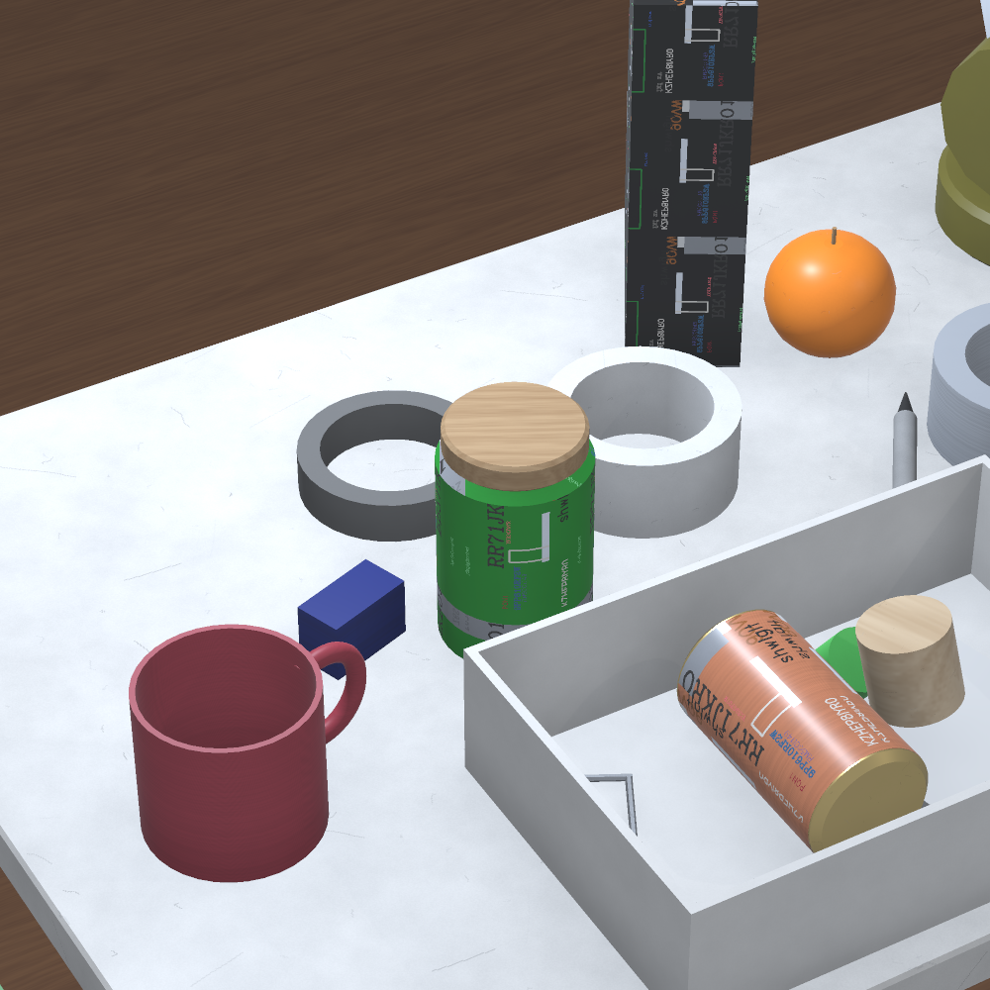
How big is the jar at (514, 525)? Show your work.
Actual size ≈ 12.1 cm
Opposite edges: (514, 382), (514, 629)
Size in pixels = 629 - 382 = 247 px
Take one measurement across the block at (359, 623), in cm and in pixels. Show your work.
Actual size ≈ 4.2 cm
Opposite edges: (331, 583), (378, 650)
Size in pixels = √((378 - 331)² + (650 - 583)²) = 82 px
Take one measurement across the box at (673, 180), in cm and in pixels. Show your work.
Actual size ≈ 6.6 cm
Opposite edges: (626, 178), (748, 184)
Size in pixels = √((748 - 626)² + (184 - 178)²) = 122 px
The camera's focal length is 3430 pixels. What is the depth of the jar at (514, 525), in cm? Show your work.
Distance from the camera = focal length · actual size / size in pixels = 3430 · 12.1 / 247 = 168.0 cm
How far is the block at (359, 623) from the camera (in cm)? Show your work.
Distance from the camera = focal length · actual size / size in pixels = 3430 · 4.2 / 82 = 175.7 cm
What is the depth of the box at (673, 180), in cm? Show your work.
Distance from the camera = focal length · actual size / size in pixels = 3430 · 6.6 / 122 = 185.6 cm
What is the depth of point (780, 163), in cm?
207.3
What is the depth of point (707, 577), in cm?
166.1
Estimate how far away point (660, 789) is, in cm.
163.8
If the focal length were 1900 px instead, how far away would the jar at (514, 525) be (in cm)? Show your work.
Distance from the camera = focal length · actual size / size in pixels = 1900 · 12.1 / 247 = 93.1 cm
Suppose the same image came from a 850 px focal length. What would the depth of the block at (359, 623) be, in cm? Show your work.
Distance from the camera = focal length · actual size / size in pixels = 850 · 4.2 / 82 = 43.5 cm
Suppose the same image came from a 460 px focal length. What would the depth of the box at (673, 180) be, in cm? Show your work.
Distance from the camera = focal length · actual size / size in pixels = 460 · 6.6 / 122 = 24.9 cm
